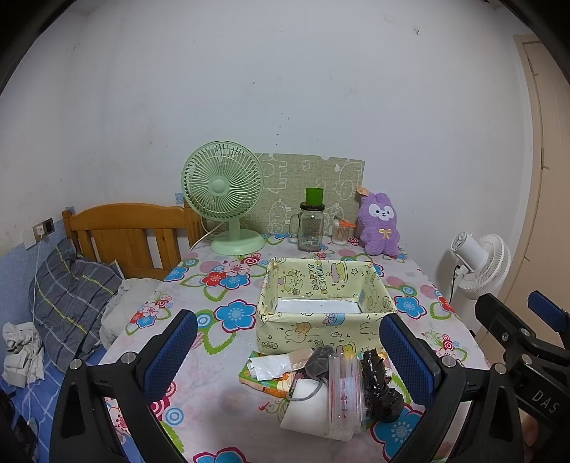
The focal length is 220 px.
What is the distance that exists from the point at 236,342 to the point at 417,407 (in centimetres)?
31.3

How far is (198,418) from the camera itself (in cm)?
20.7

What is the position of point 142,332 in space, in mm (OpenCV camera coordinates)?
(-276, 158, 331)

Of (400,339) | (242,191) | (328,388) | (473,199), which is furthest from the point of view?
(473,199)

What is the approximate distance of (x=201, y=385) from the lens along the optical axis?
258mm

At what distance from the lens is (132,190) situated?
0.739m

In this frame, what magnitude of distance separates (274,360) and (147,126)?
0.901 metres

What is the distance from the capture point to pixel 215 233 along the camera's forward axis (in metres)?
0.798

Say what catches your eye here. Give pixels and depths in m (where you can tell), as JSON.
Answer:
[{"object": "flat colourful packet", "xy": [264, 378], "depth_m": 0.243}, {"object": "glass jar", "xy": [310, 228]}, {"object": "purple plush rabbit", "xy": [379, 224], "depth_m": 0.651}, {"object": "white roll", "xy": [306, 410], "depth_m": 0.212}, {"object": "clear plastic pouch", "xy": [344, 392]}, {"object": "yellow birthday-print box", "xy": [321, 303], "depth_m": 0.428}]

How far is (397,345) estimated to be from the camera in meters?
0.086

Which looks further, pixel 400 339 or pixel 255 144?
pixel 255 144

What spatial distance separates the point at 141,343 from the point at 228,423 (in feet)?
0.724

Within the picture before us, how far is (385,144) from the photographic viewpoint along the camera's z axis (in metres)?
0.657

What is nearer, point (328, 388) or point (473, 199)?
point (328, 388)

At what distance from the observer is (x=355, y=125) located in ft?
2.090

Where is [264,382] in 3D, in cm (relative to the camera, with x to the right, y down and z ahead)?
(-3.0, 17.5, 25.0)

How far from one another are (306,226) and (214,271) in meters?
0.295

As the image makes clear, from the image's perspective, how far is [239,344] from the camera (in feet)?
1.114
